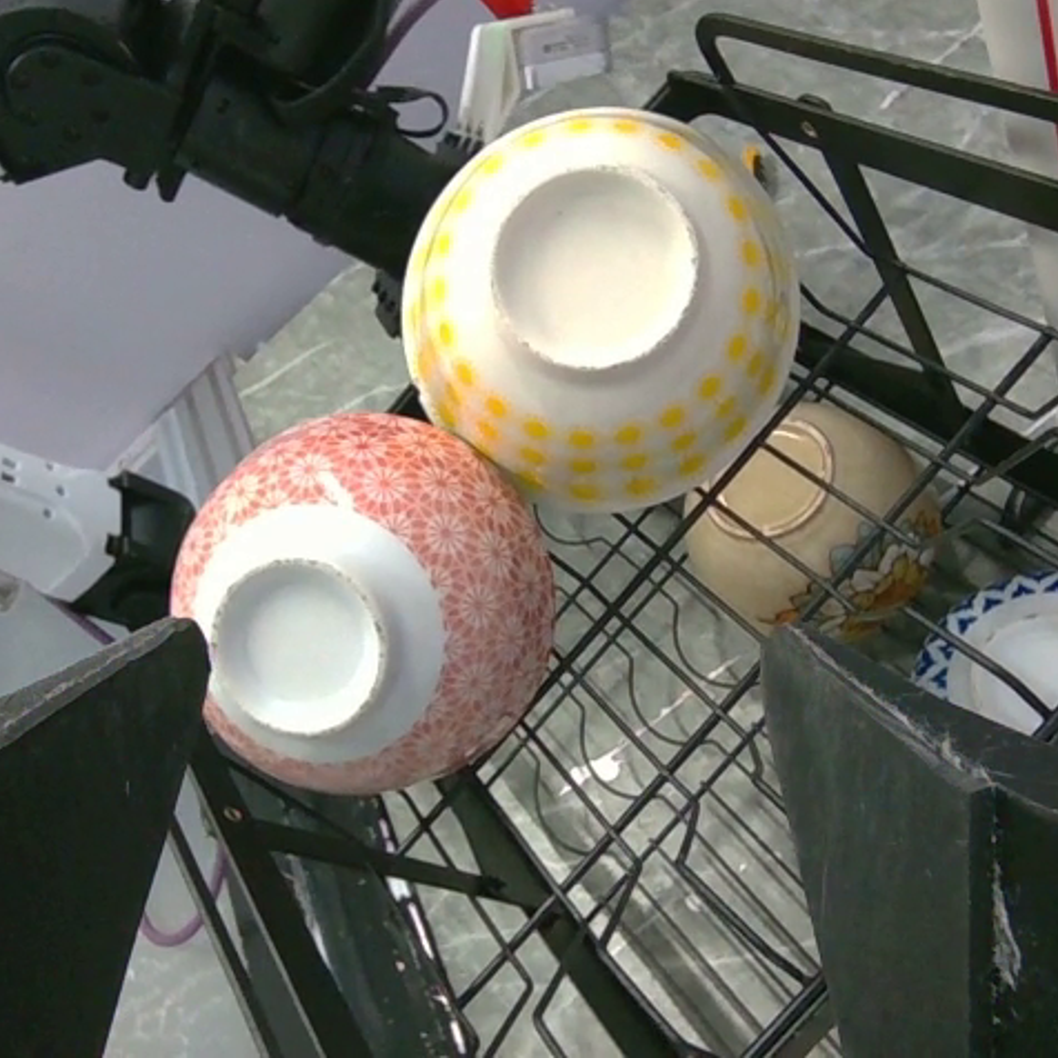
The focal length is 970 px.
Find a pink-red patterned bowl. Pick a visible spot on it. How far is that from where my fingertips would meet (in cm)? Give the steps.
Where the fingertips would meet: pixel (482, 641), depth ~ 14.9 cm
Pink-red patterned bowl: pixel (361, 567), depth ~ 24.3 cm
Ahead = object depth - fingertip depth = 24.3 - 14.9 = 9.4 cm
Right of the fingertips ~ -3.4 cm
Down from the fingertips ~ -0.7 cm
Distance = sqrt(ahead**2 + right**2 + down**2) = sqrt(9.4**2 + (-3.4)**2 + (-0.7)**2) = 10.0 cm
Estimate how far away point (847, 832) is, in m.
0.110
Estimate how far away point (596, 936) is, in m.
0.455
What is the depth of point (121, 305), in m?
0.794
